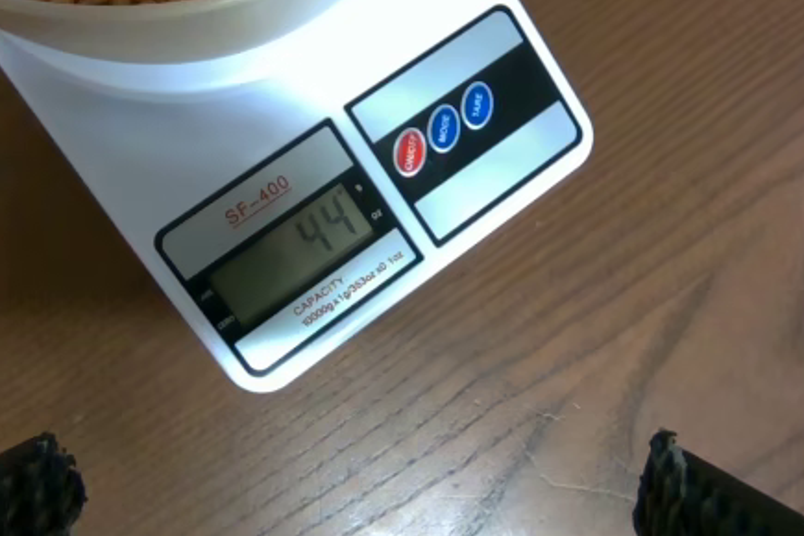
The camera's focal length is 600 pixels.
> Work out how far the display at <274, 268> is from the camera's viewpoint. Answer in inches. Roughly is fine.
7
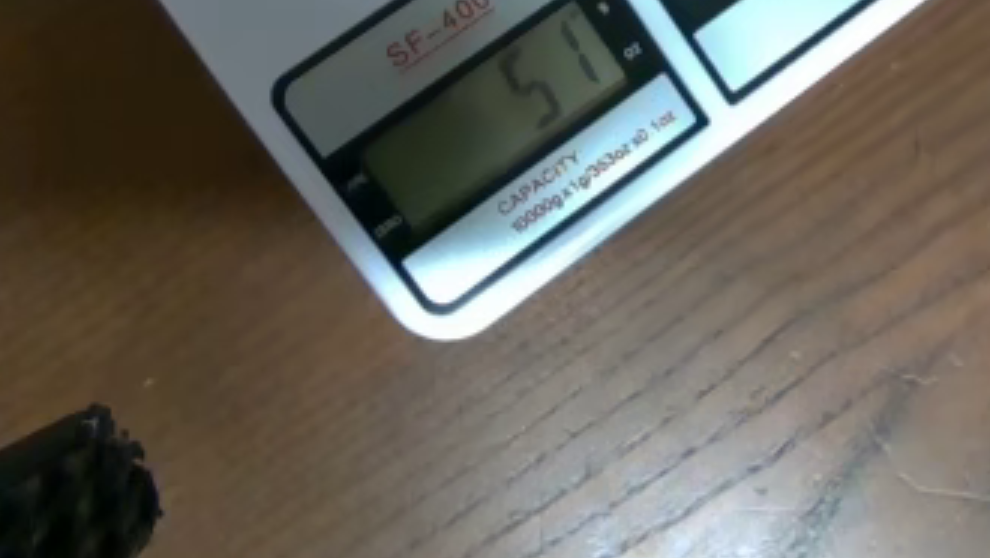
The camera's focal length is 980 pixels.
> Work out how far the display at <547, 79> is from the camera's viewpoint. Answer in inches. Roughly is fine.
8
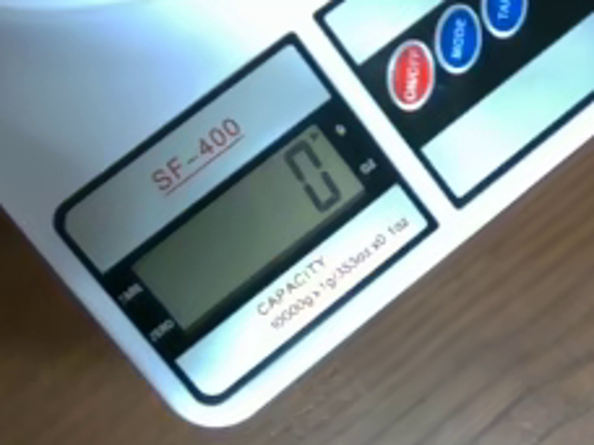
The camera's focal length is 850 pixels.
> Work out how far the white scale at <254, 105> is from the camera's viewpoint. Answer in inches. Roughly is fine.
7
